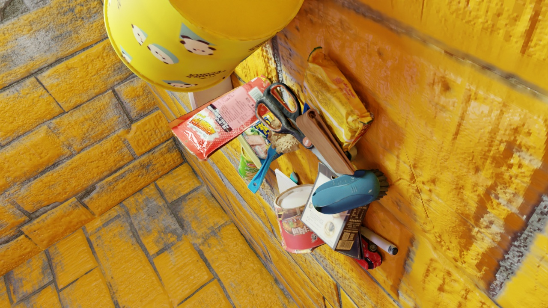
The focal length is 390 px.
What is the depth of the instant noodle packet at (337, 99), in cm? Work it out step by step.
Endpoints: (307, 58), (365, 132)
Physical size ≈ 13.1 cm
Size in pixels = √((365 − 307)² + (132 − 58)²) = 94 px
Distance = focal length × physical size ÷ size in pixels = 390 × 13.1 ÷ 94 = 54.4 cm
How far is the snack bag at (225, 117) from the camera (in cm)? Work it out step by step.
Endpoints: (173, 134), (270, 83)
Physical size ≈ 21.4 cm
Size in pixels = √((270 − 173)² + (134 − 83)²) = 110 px
Distance = focal length × physical size ÷ size in pixels = 390 × 21.4 ÷ 110 = 75.9 cm
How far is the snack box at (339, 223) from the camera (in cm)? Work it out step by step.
Endpoints: (319, 162), (349, 250)
Physical size ≈ 16.9 cm
Size in pixels = √((349 − 319)² + (250 − 162)²) = 93 px
Distance = focal length × physical size ÷ size in pixels = 390 × 16.9 ÷ 93 = 70.9 cm
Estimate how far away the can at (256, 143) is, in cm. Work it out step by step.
Endpoints: (237, 137), (260, 167)
Physical size ≈ 8.6 cm
Size in pixels = √((260 − 237)² + (167 − 137)²) = 38 px
Distance = focal length × physical size ÷ size in pixels = 390 × 8.6 ÷ 38 = 88.3 cm
